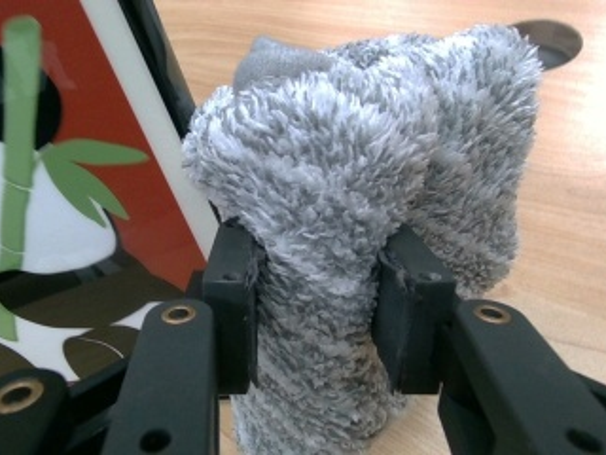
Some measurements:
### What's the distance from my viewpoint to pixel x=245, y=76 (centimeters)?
8.7 cm.

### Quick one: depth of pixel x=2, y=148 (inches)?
4.2 in.

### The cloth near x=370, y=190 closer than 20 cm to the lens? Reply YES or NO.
YES.

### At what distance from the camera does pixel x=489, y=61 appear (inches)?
3.5 in.

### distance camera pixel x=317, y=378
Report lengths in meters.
0.092 m.

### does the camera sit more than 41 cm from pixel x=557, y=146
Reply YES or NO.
NO.

